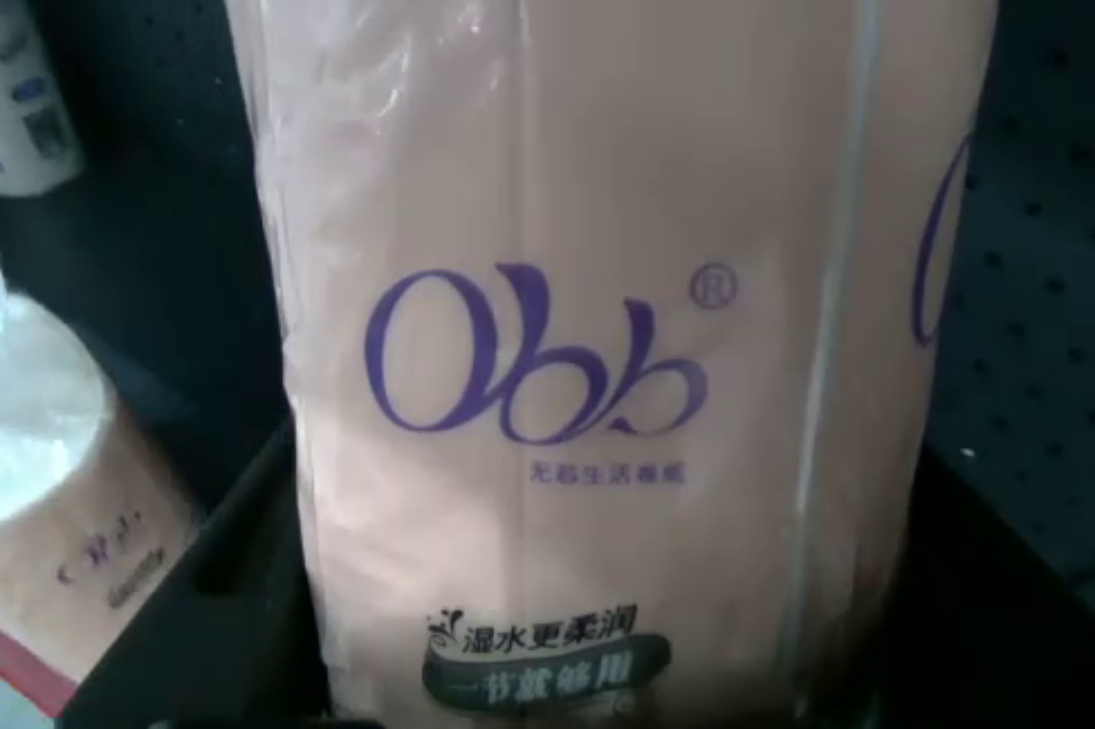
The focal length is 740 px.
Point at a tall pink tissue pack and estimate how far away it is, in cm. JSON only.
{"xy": [611, 194], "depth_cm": 5.8}
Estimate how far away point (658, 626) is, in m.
0.072
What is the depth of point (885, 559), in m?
0.078
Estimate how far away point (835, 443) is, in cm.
6.9
